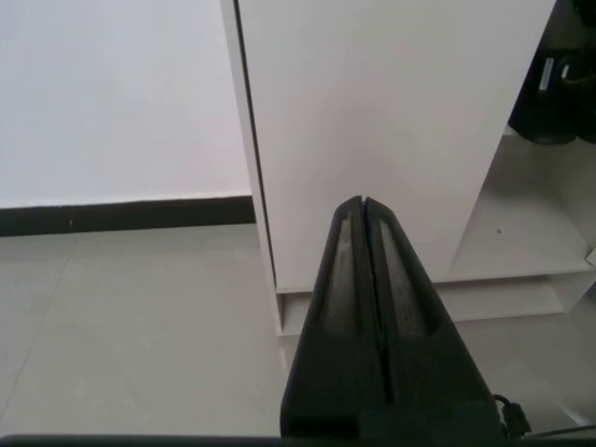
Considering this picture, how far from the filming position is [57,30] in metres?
0.509

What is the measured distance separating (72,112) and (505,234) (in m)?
0.641

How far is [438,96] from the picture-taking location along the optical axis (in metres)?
0.318

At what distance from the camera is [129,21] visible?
503 mm

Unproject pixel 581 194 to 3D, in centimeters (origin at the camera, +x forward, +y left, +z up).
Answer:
(54.5, -40.9, 4.2)

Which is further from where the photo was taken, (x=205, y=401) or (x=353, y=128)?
(x=205, y=401)

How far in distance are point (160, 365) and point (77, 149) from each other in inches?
13.56

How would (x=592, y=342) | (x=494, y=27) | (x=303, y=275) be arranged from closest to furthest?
(x=494, y=27)
(x=303, y=275)
(x=592, y=342)

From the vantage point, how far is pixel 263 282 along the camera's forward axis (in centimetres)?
66.8

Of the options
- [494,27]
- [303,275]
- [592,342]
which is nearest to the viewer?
[494,27]

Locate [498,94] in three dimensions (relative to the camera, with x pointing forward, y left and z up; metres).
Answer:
(0.319, -0.165, 0.106)

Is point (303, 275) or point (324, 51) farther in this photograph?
point (303, 275)

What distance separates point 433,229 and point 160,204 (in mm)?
462

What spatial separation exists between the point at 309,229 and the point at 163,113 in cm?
31.0

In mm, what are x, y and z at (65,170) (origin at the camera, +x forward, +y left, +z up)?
(651, 363, 82)

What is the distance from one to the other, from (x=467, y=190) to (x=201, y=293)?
1.450ft

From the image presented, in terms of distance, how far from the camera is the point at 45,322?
25.04 inches

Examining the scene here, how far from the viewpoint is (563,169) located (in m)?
0.585

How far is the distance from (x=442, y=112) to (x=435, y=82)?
3.0 centimetres

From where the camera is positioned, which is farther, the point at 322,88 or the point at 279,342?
the point at 279,342

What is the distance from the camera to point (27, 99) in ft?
1.866

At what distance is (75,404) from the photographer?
56.0 centimetres

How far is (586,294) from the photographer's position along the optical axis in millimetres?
645
